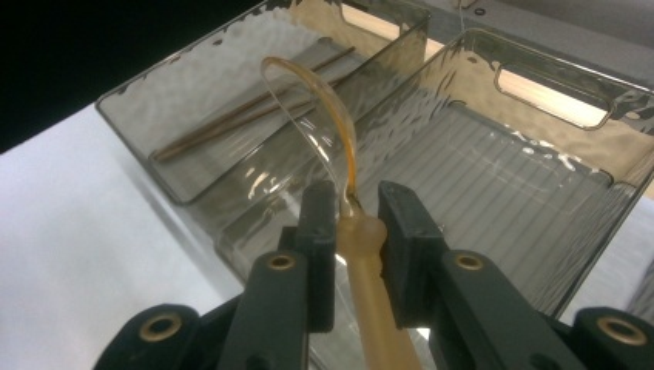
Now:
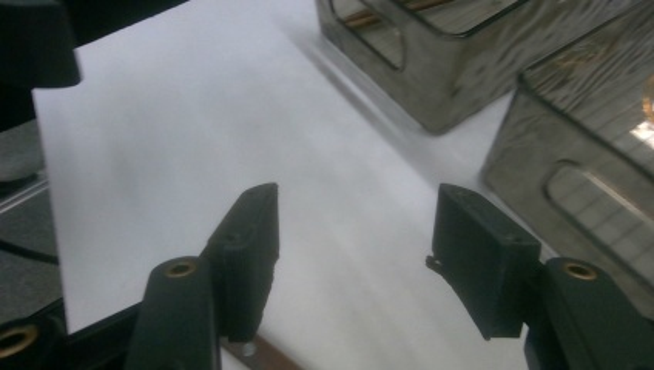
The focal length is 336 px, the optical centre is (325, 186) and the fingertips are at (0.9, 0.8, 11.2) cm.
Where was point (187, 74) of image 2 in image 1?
[27, 216]
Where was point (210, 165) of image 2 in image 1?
[41, 313]
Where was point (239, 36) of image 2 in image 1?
[79, 170]
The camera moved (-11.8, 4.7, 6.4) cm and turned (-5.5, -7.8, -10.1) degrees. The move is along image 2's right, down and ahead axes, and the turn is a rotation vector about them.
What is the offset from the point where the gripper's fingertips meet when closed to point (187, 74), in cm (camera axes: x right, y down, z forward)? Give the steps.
Same point in image 1: (27, 216)
Lens distortion: small
Corrected for the turn = (27, 216) rotated by (5.5, 7.8, 10.1) degrees = (102, 139)
Parallax in x = 102 − 187 = -85 px
Pixels from centre = 102 − 325 = -223 px
Depth = (focal length × move right − pixels from centre × move ahead) / parallax = (336 × (-11.8) − (-223) × 6.4) / (-85) = (-3964.8 − (-1427.2)) / (-85) = -2537.6 / (-85) = 29.9 cm
Right of the camera ≈ -12.4 cm
Down from the camera ≈ -10.0 cm
Offset = (right, down, depth) − fingertips = (-12.4, -10.0, 29.9) − (0.9, 0.8, 11.2) = (-13.3, -10.8, 18.7) cm
Would the fingertips close on that exact spot? no
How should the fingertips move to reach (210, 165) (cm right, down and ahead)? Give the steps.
Same point in image 1: (41, 313)
Lens distortion: small
Corrected for the turn = (41, 313) rotated by (5.5, 7.8, 10.1) degrees = (104, 226)
Parallax in x = 104 − 210 = -106 px
Pixels from centre = 104 − 325 = -221 px
Depth = (focal length × move right − pixels from centre × move ahead) / parallax = (336 × (-11.8) − (-221) × 6.4) / (-106) = (-3964.8 − (-1414.4)) / (-106) = -2550.4 / (-106) = 24.1 cm
Right of the camera = (x − centre x) × depth / focal length = (210 − 325) × 24.1 / 336 = -8.2 cm
Down from the camera = (y − centre y) × depth / focal length = (165 − 186) × 24.1 / 336 = -1.5 cm
Offset = (right, down, depth) − fingertips = (-8.2, -1.5, 24.1) − (0.9, 0.8, 11.2) = (-9.1, -2.3, 12.9) cm
Would the fingertips close on that exact spot? no
